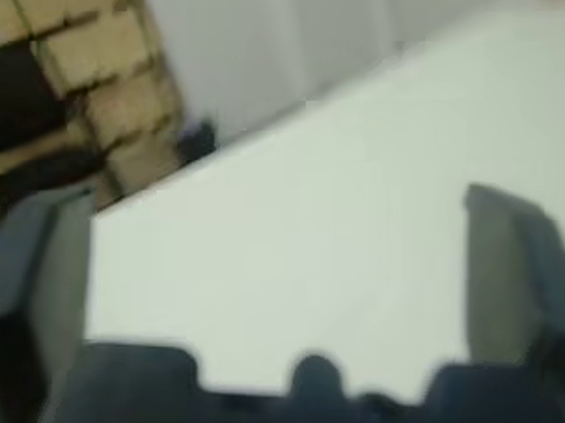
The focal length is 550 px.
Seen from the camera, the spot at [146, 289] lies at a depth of 441 mm.
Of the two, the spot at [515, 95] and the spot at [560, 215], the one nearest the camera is the spot at [560, 215].
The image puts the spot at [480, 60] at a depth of 739 mm.
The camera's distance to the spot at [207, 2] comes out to 2574 mm.
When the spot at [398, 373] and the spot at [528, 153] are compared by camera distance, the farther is the spot at [528, 153].
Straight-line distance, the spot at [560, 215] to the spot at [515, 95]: 256 mm.
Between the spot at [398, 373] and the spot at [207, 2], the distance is 2543 mm.
